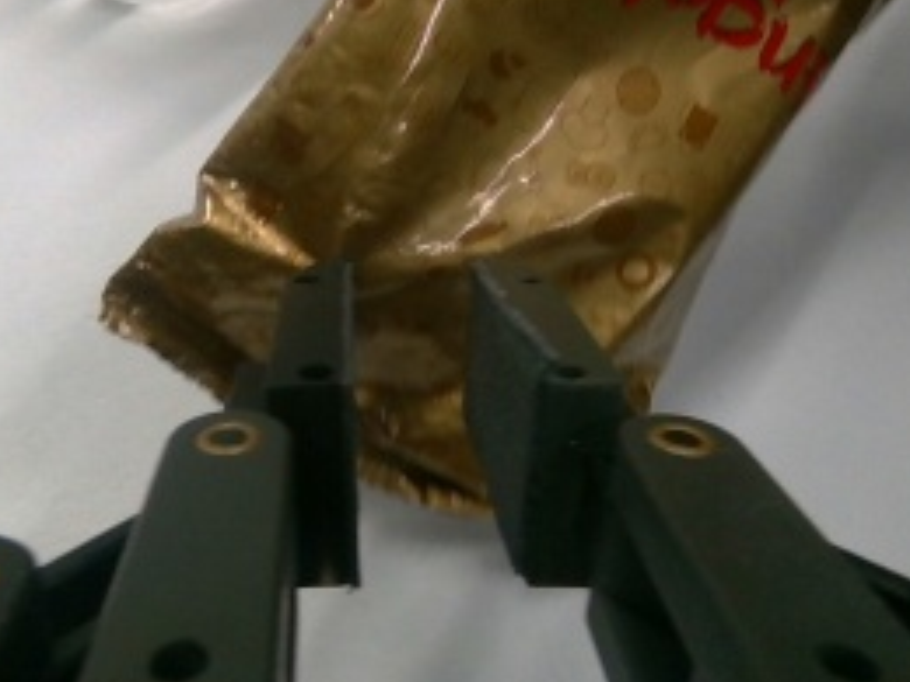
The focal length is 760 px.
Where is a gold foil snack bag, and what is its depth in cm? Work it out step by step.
Location: (533, 96)
Edge pixels: (317, 18), (707, 245)
Size in the image = √((707 - 317)² + (245 - 18)²) = 451 px
Real size ≈ 7.0 cm
Depth = focal length · real size / size in the image = 760 · 7.0 / 451 = 11.8 cm
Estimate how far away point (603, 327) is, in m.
0.111
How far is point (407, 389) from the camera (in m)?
0.115
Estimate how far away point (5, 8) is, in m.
0.222
